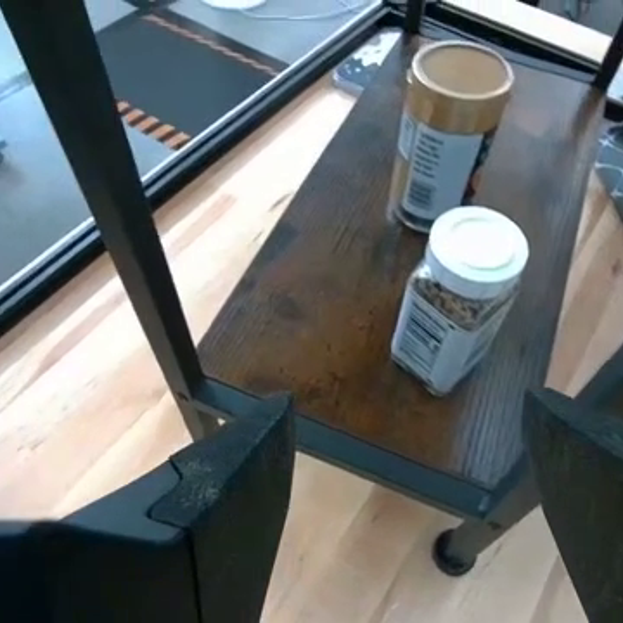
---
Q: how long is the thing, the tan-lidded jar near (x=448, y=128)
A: 12.2 cm
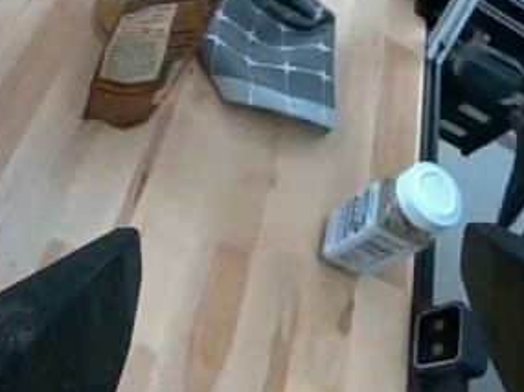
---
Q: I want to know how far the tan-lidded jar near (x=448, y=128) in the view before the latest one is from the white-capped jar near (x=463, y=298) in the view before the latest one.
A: 12.0 cm
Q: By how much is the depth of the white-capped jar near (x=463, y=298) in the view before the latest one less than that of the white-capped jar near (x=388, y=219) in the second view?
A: 12.2 cm
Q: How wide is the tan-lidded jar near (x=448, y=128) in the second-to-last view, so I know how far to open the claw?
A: 5.5 cm
